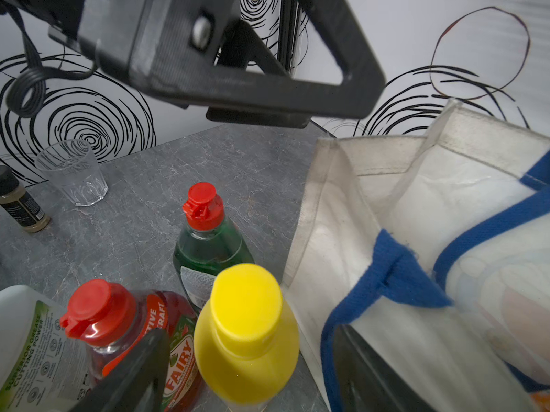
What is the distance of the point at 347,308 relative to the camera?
14.8 cm

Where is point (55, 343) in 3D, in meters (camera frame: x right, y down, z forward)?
(-0.193, 0.113, 0.182)

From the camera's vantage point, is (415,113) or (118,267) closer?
(118,267)

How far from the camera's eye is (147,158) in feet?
1.639

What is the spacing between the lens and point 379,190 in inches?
7.65

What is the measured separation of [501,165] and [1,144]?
76.1 cm

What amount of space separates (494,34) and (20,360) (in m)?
0.642

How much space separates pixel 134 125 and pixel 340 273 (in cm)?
58.3

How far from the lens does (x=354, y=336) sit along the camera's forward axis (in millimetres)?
88

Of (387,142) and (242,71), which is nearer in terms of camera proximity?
(242,71)

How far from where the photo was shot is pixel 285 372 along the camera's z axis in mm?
107

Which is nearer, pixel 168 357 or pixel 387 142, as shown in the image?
pixel 168 357

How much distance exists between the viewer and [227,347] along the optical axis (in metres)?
0.090

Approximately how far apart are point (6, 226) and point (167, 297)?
430 mm

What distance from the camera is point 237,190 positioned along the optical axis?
46.0 cm

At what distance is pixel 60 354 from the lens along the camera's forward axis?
0.186m

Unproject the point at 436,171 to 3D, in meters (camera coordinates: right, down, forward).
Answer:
(0.145, -0.029, 0.227)

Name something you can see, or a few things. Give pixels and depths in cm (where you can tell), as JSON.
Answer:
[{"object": "clear glass", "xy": [73, 172]}, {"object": "spice jar", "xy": [13, 200], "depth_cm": 31.0}]
